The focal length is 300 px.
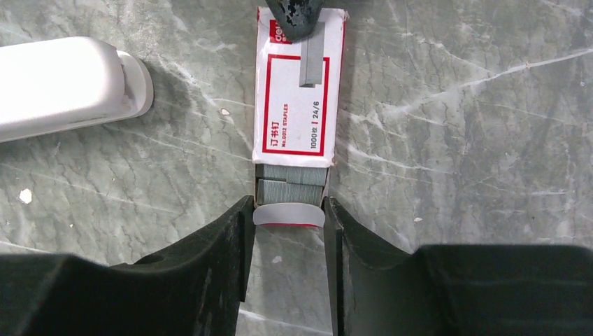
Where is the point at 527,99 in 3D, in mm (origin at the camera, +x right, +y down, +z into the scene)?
(111, -33, 148)

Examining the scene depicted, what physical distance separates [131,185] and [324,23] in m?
0.121

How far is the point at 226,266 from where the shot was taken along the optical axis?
0.108 meters

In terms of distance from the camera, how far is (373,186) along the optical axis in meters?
0.153

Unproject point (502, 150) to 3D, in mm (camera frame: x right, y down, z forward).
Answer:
(101, -8, 151)

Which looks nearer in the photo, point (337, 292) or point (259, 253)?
point (337, 292)

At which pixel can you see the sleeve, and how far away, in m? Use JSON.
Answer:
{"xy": [296, 84], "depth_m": 0.131}

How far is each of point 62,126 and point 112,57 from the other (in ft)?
0.126

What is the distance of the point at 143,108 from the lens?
0.139 metres

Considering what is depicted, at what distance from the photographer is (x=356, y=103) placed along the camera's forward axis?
0.148 metres

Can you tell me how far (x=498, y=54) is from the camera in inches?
5.71

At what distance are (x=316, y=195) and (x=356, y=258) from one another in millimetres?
66

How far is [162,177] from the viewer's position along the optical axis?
0.497ft

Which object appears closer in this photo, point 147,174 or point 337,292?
point 337,292

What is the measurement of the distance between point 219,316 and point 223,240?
24 mm

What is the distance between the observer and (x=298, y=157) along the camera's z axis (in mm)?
135

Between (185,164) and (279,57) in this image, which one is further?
(185,164)

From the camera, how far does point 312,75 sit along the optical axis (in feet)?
0.429
